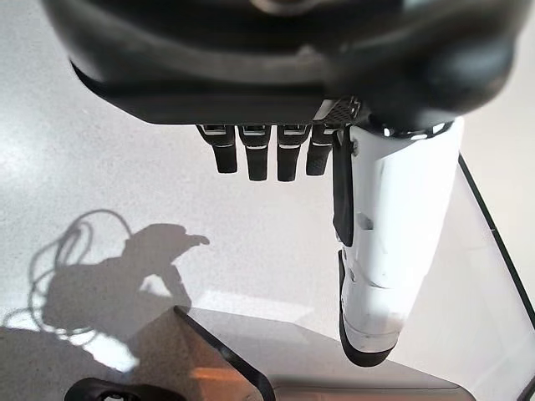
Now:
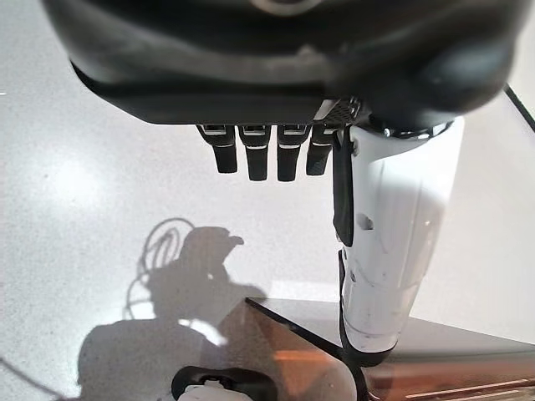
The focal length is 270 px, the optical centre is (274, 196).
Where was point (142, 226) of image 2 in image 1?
[66, 209]
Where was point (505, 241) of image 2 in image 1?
[437, 279]
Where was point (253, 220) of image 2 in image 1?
[199, 223]
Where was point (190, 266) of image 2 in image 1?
[115, 263]
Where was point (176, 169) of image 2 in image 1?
[122, 153]
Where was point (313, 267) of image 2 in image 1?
[254, 281]
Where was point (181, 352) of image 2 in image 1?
[85, 361]
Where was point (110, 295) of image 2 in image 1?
[7, 284]
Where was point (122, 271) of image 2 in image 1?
[29, 257]
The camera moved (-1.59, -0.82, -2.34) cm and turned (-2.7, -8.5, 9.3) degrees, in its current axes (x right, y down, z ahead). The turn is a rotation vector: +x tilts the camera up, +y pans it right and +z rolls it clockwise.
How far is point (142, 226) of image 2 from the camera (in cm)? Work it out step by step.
In image 1: (66, 209)
Lens distortion: small
Corrected for the turn = (66, 209) rotated by (2.7, 8.5, -9.3) degrees = (127, 223)
Disparity in x = 127 - 142 = -15 px
Pixels from centre = 127 - 274 = -147 px
Depth = (focal length * move right - pixels from centre * move ahead) / disparity = (270 * (-1.59) - (-147) * (-2.34)) / (-15) = (-429.3 - 343.98) / (-15) = -773.28 / (-15) = 51.6 cm
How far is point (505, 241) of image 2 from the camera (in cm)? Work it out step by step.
In image 1: (437, 279)
Lens distortion: small
Corrected for the turn = (437, 279) rotated by (2.7, 8.5, -9.3) degrees = (507, 240)
Disparity in x = 507 - 505 = 2 px, too small to triangulate
Depth by eye ≈ 87.9 cm
